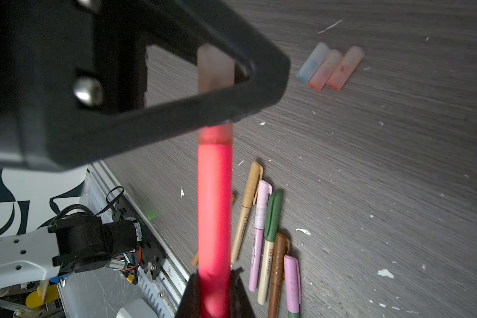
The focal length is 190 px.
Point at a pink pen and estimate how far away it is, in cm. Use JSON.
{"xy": [265, 188], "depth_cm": 23.9}
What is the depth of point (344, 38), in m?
0.202
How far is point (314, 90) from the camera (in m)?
0.218
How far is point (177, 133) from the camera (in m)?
0.060
